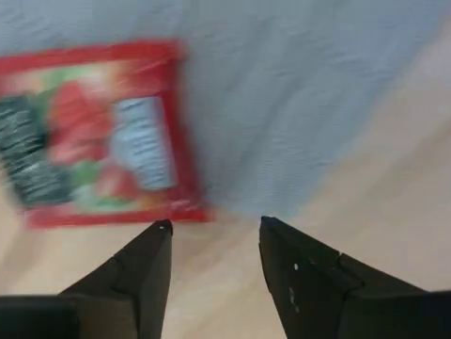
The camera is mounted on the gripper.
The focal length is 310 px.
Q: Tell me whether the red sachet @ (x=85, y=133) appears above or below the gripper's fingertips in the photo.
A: above
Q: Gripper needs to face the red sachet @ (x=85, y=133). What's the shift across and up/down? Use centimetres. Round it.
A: left: 5, up: 3
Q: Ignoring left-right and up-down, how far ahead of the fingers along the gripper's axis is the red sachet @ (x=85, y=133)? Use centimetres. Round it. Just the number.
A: 1
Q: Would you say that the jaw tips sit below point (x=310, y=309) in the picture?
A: no
